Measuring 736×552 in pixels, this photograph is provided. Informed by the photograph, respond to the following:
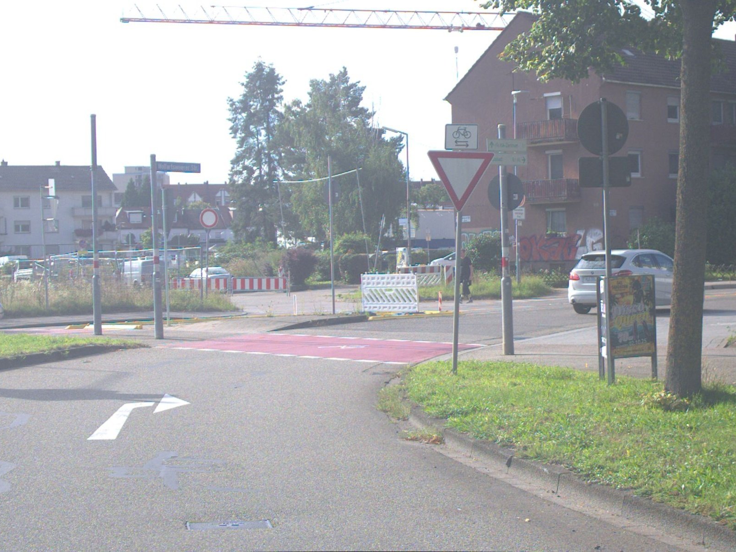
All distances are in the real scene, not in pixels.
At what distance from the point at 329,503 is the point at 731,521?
286cm

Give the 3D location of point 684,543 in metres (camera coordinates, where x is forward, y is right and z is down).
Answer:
(8.38, 1.68, 1.41)

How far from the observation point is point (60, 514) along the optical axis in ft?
31.8

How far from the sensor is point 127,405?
55.4ft

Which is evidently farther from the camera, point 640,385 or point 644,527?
point 640,385

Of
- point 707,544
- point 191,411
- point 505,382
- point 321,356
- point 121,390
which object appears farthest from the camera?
point 321,356

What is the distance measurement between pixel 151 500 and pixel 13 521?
3.39 ft

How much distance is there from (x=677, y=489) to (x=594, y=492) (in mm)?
595

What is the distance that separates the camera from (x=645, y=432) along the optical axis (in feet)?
41.8

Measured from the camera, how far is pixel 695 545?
842 cm

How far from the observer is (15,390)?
19.1 meters

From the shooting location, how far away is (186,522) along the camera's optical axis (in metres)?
9.33

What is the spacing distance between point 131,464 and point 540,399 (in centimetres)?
483

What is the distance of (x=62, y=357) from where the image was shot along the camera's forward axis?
24648 millimetres

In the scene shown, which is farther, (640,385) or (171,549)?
(640,385)

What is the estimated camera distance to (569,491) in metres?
10.2

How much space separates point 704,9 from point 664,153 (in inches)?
2511

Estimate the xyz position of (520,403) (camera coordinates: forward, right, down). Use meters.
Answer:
(15.17, 1.47, 1.22)

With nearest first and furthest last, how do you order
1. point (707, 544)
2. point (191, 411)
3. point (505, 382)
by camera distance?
1. point (707, 544)
2. point (191, 411)
3. point (505, 382)

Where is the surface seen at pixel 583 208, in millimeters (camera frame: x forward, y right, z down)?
(75408, 10304, -3228)

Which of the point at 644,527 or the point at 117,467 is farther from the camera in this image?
the point at 117,467

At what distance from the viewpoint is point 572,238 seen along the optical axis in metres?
75.9

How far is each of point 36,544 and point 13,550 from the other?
140mm
